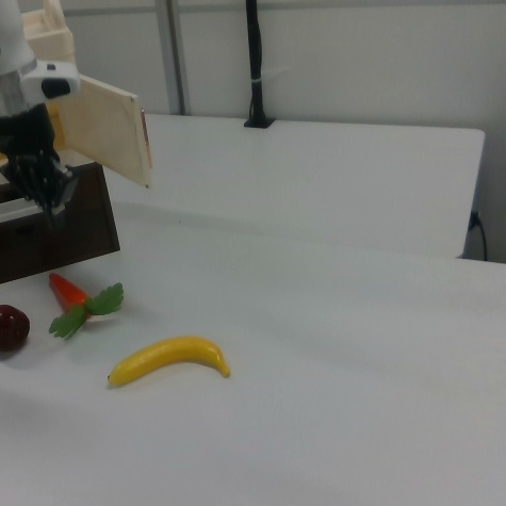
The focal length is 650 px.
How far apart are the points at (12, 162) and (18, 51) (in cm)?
16.2
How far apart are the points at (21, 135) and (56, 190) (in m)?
0.08
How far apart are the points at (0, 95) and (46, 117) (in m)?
0.07
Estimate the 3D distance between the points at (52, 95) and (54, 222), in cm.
18.5
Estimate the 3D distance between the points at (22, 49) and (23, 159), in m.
0.14
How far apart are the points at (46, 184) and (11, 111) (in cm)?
11.5
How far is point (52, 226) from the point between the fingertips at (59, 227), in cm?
1.4
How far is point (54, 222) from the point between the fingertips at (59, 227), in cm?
1.9
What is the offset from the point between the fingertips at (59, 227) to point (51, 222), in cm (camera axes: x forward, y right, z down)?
-1.7, -0.7, -0.7
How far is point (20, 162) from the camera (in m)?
0.84
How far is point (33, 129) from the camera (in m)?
0.79
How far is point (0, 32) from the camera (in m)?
0.71
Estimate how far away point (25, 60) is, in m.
0.75
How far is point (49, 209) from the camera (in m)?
0.86
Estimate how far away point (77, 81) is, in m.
0.77
